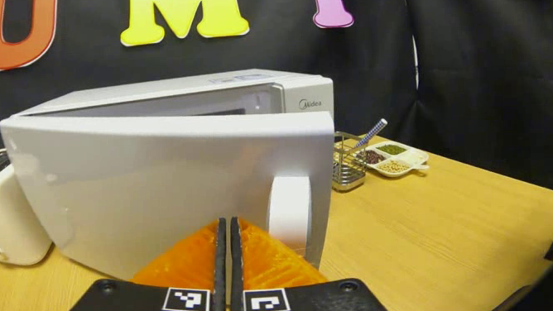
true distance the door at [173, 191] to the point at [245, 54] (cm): 61
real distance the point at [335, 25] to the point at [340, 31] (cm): 3
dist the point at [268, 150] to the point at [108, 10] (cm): 64
